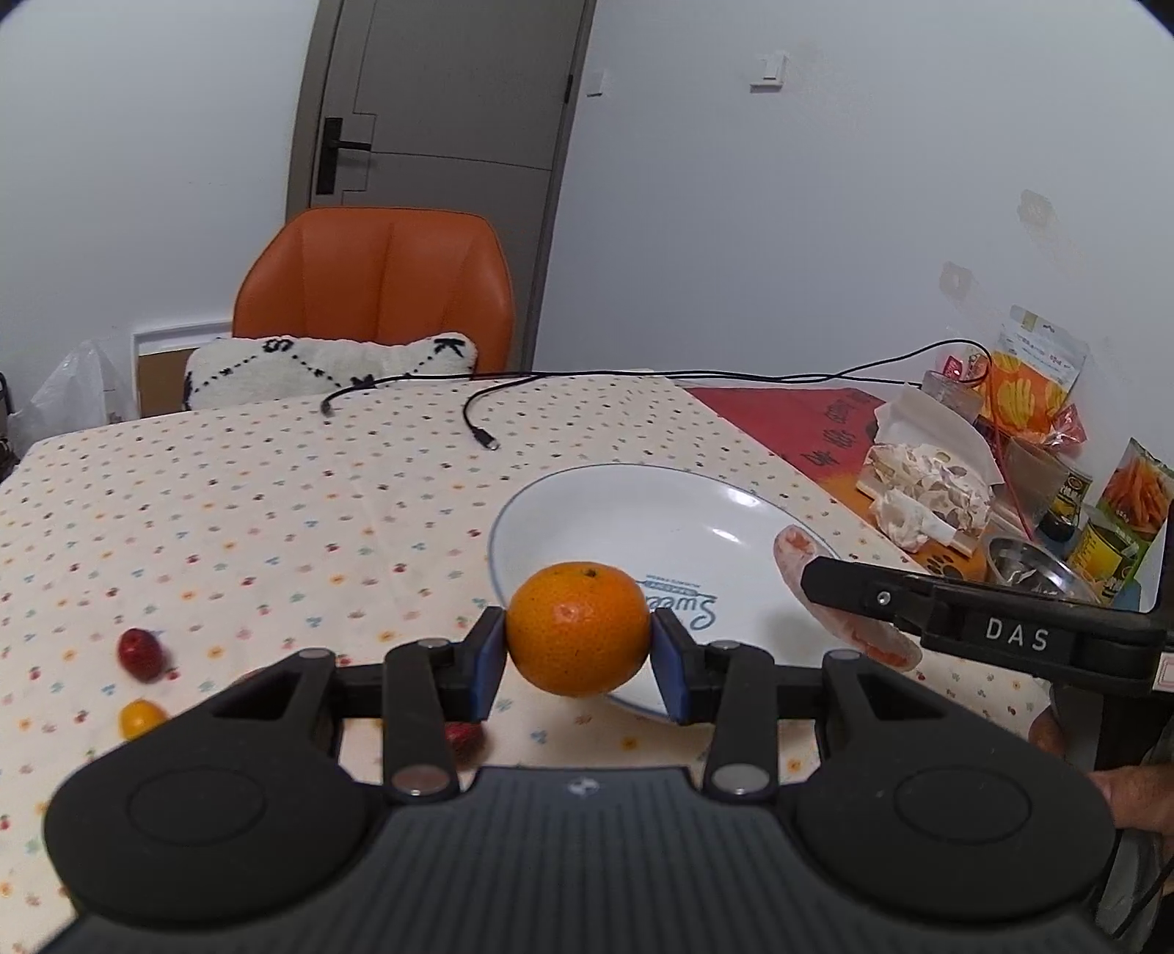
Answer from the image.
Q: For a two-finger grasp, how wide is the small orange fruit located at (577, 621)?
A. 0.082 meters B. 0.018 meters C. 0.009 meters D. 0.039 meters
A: D
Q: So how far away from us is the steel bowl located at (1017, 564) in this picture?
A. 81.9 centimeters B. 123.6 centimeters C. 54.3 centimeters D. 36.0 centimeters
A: D
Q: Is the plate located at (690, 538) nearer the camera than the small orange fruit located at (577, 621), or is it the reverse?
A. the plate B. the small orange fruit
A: B
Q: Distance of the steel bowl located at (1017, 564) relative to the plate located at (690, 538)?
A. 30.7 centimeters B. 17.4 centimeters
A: A
